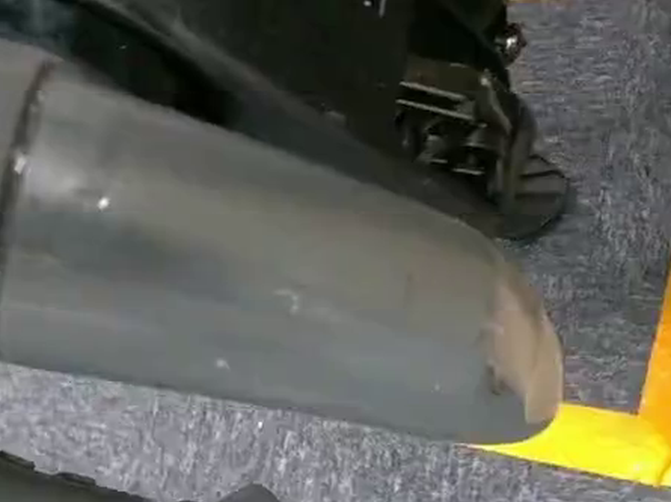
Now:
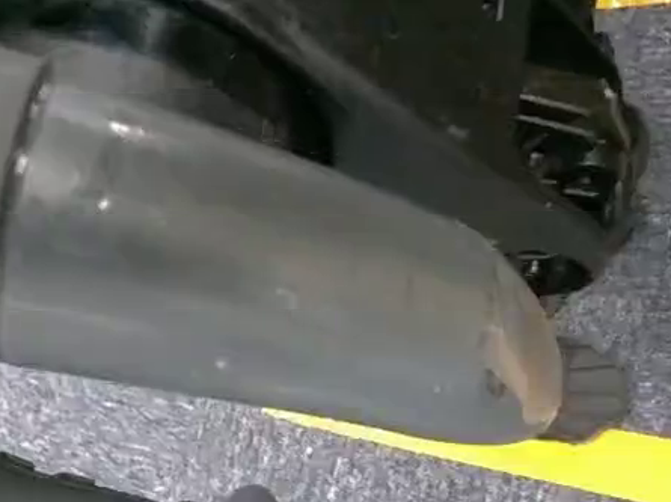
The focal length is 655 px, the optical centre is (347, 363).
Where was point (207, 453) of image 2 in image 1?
[162, 429]
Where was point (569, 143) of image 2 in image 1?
[454, 126]
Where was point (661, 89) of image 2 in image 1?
[592, 76]
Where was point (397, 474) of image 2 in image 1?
[343, 446]
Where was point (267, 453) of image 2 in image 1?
[220, 428]
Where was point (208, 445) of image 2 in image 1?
[163, 422]
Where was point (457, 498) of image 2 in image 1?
[399, 467]
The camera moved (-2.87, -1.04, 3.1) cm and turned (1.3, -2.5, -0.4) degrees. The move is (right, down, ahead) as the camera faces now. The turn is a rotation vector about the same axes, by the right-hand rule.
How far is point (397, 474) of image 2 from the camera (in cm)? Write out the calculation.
Match in image 1: (343, 446)
Lens distortion: small
Without the rotation = (343, 446) rotated by (-1.3, 2.5, 0.4) degrees = (371, 461)
Shift in x = 371 - 397 = -26 px
Pixels from centre = 371 - 347 = 24 px
Depth = (focal length * move right - pixels from centre * move ahead) / shift = (655 * (-2.87) - 24 * 3.1) / (-26) = (-1879.85 - 74.4) / (-26) = -1954.25 / (-26) = 75.2 cm
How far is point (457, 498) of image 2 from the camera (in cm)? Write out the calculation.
Match in image 1: (399, 467)
Lens distortion: small
Without the rotation = (399, 467) rotated by (-1.3, 2.5, 0.4) degrees = (427, 483)
Shift in x = 427 - 457 = -30 px
Pixels from centre = 427 - 347 = 80 px
Depth = (focal length * move right - pixels from centre * move ahead) / shift = (655 * (-2.87) - 80 * 3.1) / (-30) = (-1879.85 - 248) / (-30) = -2127.85 / (-30) = 70.9 cm
